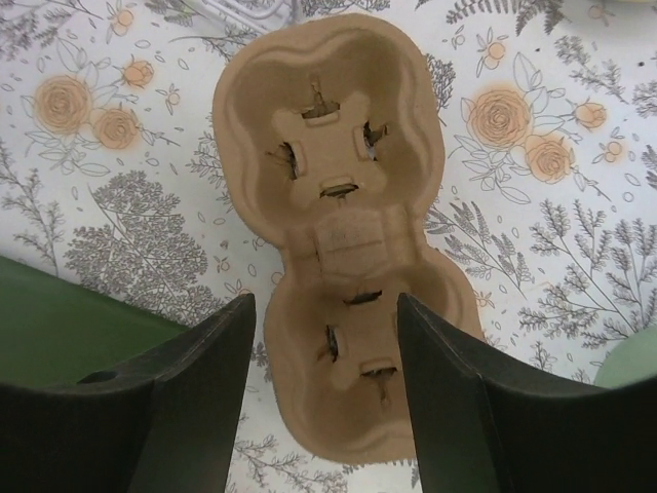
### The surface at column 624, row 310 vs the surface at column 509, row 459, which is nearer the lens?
the surface at column 509, row 459

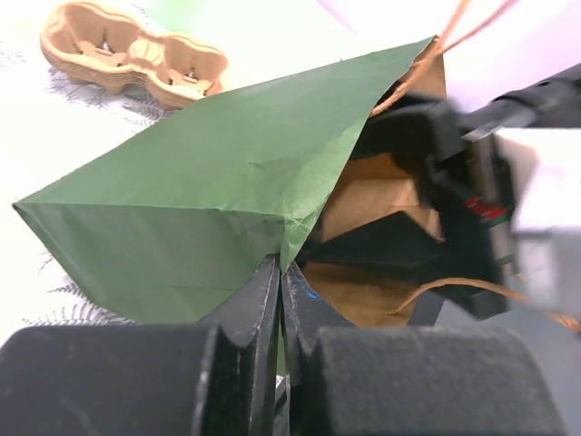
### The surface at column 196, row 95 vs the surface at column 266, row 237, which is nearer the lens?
the surface at column 266, row 237

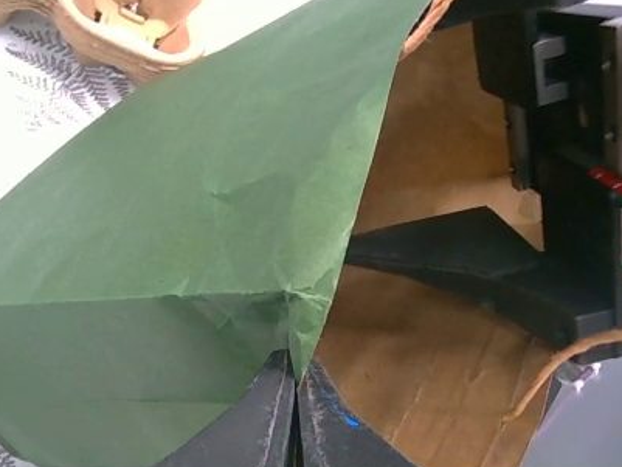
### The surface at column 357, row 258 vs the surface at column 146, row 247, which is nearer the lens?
the surface at column 146, row 247

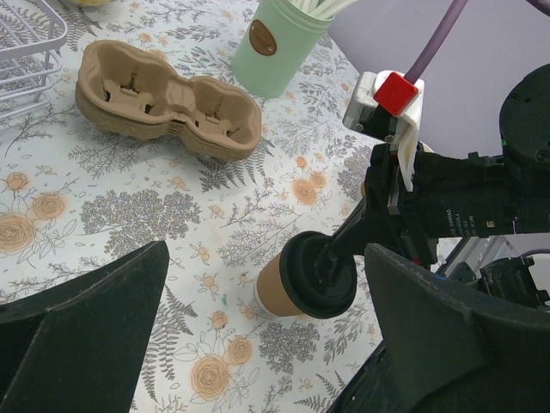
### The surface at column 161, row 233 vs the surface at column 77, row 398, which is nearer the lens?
the surface at column 77, row 398

